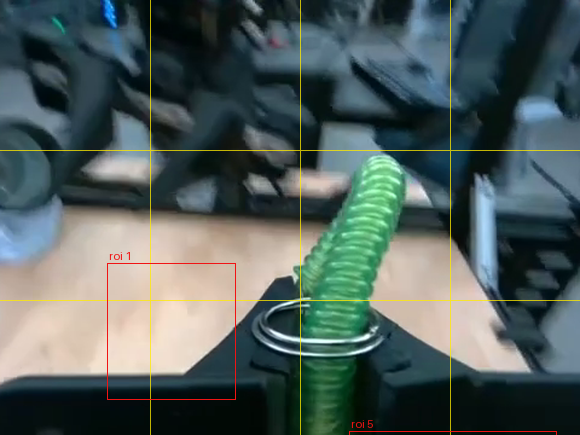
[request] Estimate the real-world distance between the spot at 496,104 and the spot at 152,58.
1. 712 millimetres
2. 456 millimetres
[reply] 2
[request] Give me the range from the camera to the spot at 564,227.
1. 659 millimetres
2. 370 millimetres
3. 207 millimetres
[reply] 1
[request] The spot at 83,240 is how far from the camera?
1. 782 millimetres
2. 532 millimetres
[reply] 2
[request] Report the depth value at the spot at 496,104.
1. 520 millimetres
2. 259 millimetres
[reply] 1
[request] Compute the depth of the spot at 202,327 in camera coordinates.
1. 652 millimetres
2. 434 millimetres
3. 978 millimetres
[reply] 2
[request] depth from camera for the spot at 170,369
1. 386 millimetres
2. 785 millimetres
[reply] 1
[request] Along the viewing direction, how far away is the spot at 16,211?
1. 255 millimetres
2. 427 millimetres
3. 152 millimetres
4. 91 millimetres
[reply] 2
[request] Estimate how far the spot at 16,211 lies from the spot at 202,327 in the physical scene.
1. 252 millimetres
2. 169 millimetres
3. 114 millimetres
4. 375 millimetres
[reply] 1
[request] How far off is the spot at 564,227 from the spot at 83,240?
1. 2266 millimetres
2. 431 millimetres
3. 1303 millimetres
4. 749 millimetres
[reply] 4
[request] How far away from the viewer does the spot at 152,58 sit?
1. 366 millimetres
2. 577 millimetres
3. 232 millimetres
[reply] 3
